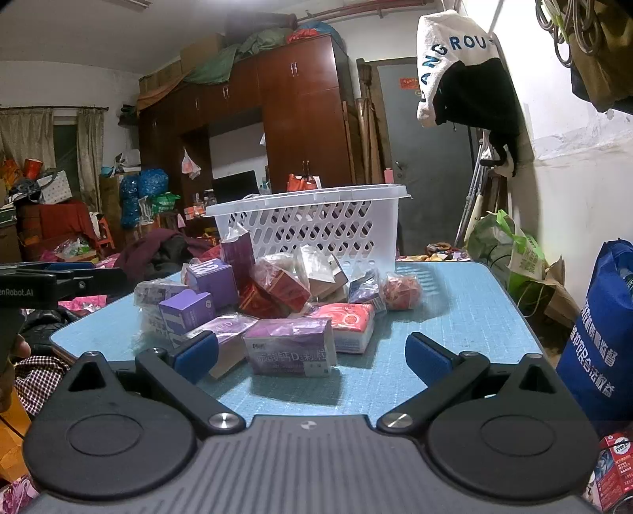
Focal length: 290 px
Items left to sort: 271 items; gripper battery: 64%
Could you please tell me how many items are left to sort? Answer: 271 items
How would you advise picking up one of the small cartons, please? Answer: Grip its sides gently, without crushing it.
please estimate depth for the white slotted basket at pixel x=313, y=223
No need to be exact. Tell me briefly. Answer: Around 37 centimeters.
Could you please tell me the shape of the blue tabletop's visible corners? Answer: The tabletop's visible corners are rounded.
Tell me how far into the scene the spot at pixel x=456, y=329 sits, measured from the camera. No need to be exact. Tell me briefly. Answer: It's about 25 centimeters away.
What's the camera's distance to the spot at pixel x=315, y=103? No need to be exact. Tell me briefly. Answer: 231 centimeters.
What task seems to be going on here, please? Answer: Possibly sorting packaged items into a basket.
What's the z-distance of the blue table at pixel x=467, y=316 from the camera? No need to be exact. Tell me briefly. Answer: Estimated at 27 centimeters.
